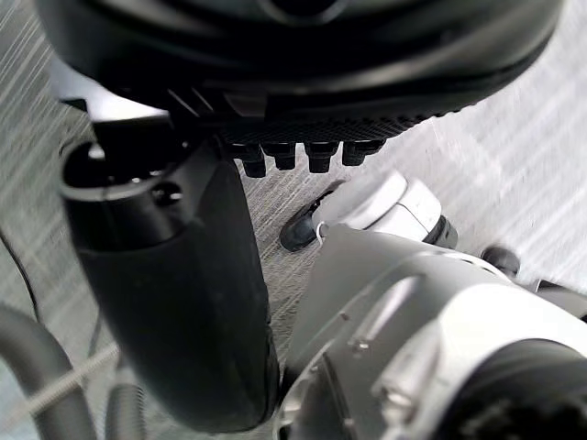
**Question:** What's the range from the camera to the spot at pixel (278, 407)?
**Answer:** 3.5 inches

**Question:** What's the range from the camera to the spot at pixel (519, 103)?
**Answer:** 21.3 inches

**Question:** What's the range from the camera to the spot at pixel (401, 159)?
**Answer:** 22.2 inches

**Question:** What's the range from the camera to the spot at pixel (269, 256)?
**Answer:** 23.5 inches

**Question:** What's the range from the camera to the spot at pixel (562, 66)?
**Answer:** 20.9 inches

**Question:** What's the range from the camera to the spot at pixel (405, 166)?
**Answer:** 22.3 inches

